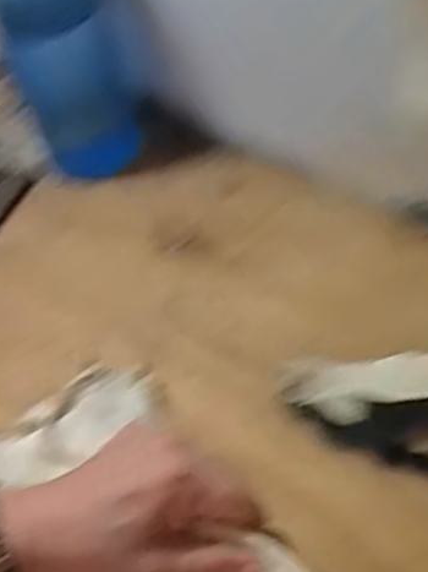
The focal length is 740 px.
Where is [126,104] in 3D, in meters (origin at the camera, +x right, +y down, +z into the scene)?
(-0.072, -0.150, 0.637)

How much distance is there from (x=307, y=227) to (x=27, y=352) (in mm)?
223

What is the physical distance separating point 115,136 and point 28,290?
0.544 ft

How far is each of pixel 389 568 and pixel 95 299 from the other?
0.870ft

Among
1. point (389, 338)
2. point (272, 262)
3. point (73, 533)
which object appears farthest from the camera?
point (272, 262)

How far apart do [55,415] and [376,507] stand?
0.21m

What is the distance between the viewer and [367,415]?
443mm

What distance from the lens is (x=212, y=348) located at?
0.50 m

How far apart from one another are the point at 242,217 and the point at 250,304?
0.266 ft

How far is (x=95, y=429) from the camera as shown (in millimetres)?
457

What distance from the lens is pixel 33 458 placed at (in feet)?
1.50

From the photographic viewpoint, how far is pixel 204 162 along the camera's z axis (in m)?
0.61

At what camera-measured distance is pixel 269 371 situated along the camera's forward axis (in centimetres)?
48.3

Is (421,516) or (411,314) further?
(411,314)

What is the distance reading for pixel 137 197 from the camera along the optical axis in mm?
591

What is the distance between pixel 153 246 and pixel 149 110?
140 mm

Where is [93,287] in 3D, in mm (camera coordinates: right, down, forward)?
(-85, 2, 534)

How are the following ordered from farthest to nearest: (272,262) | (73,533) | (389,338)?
(272,262), (389,338), (73,533)

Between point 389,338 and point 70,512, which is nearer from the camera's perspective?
point 70,512

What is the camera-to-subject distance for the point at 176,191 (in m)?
0.59

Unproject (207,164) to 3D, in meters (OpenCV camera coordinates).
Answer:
(-0.005, -0.096, 0.605)

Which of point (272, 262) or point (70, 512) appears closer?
point (70, 512)

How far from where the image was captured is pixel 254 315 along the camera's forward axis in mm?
518
